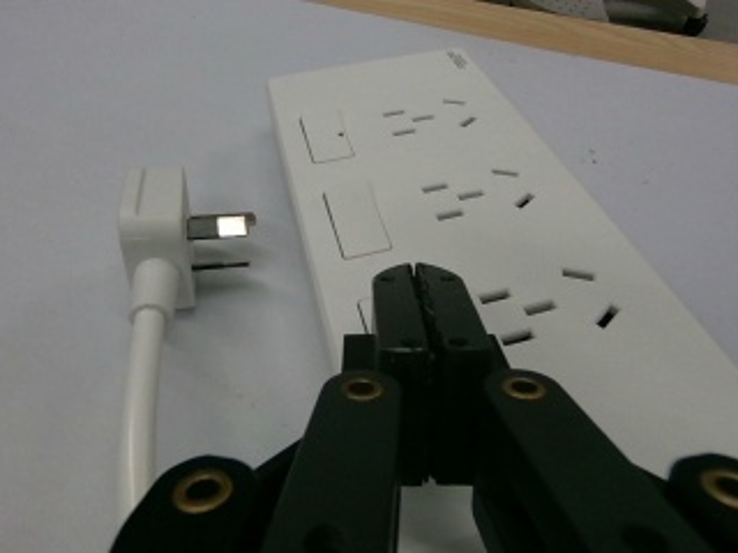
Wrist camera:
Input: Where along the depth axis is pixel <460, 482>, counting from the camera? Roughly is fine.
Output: 8 centimetres.
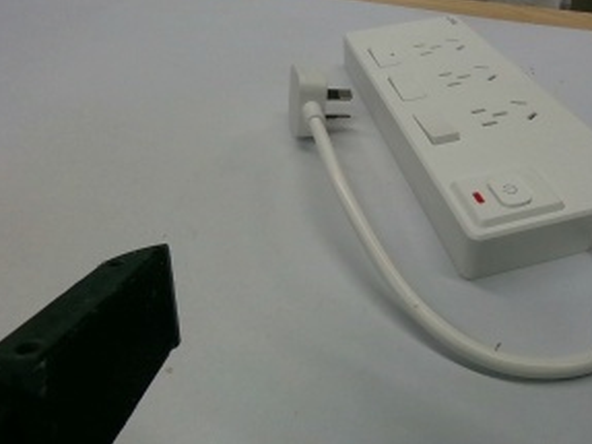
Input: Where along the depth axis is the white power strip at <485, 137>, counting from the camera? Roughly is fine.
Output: 21 centimetres.
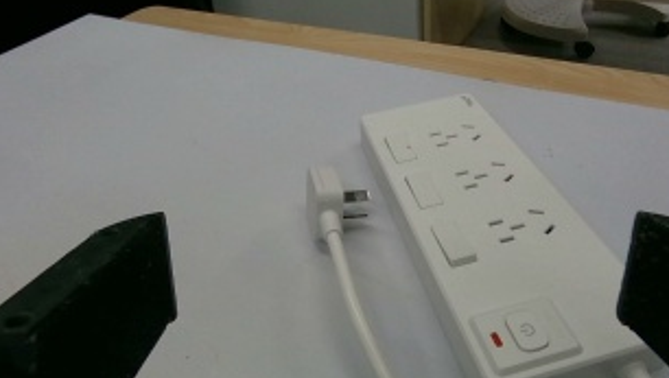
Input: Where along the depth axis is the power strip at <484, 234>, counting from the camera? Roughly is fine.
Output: 24 centimetres.
